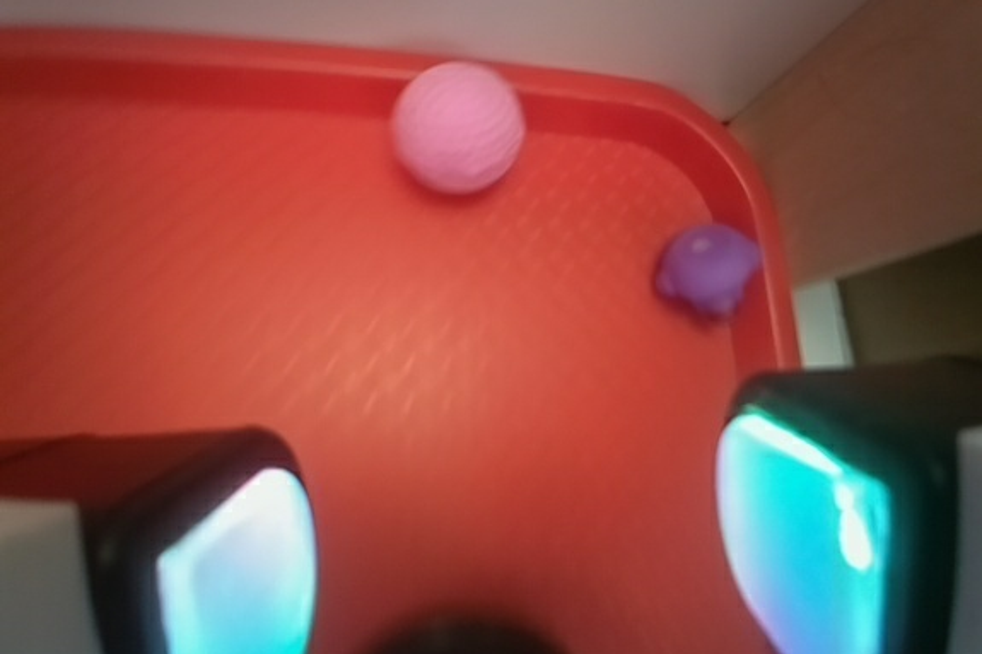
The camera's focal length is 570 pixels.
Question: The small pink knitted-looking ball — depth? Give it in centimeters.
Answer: around 16.5 centimeters

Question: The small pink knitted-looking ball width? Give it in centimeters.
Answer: around 4.0 centimeters

